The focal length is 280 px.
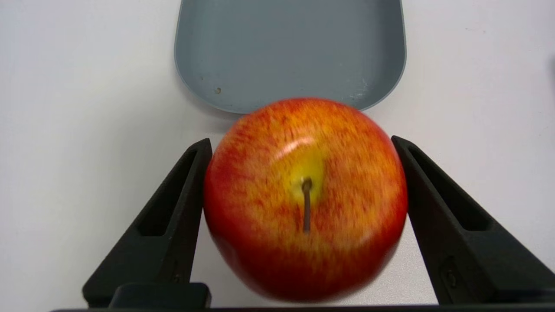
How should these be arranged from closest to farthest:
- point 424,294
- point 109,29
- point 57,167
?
1. point 424,294
2. point 57,167
3. point 109,29

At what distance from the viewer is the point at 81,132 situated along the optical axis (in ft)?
0.566

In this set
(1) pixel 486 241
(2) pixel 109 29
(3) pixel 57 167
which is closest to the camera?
(1) pixel 486 241

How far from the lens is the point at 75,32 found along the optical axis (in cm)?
19.5

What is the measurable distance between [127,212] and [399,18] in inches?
7.94

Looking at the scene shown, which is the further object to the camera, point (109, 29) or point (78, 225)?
point (109, 29)

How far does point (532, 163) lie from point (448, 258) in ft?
0.461

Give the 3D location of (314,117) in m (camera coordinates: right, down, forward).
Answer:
(0.011, -0.014, 0.090)

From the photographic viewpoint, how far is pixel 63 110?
177 mm

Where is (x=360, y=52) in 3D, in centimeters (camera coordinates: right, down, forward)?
(5.3, -7.2, 18.7)

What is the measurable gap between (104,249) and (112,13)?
16.4 cm

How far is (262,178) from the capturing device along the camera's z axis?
0.271 feet

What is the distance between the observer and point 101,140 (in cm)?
17.1

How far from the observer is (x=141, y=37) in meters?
0.193

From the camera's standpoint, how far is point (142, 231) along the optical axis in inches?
2.98

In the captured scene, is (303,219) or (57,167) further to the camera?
(57,167)

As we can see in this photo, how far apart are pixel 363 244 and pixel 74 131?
184 millimetres

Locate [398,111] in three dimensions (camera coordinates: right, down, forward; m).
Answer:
(0.074, -0.031, 0.176)

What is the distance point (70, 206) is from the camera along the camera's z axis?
6.27 inches

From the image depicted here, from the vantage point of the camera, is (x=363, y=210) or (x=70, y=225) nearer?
(x=363, y=210)

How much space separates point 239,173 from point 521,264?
0.243ft

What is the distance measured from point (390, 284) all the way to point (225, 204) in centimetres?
11.1

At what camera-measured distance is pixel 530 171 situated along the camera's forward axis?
0.165 meters
